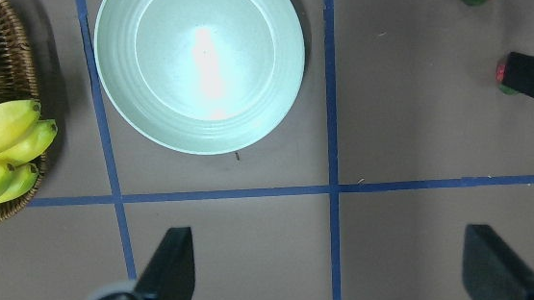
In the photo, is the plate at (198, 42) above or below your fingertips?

above

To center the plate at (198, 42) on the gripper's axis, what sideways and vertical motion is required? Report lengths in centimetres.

11.2 to the left; 6.0 up

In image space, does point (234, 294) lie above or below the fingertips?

below

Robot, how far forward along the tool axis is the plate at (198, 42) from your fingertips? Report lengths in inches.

11.5

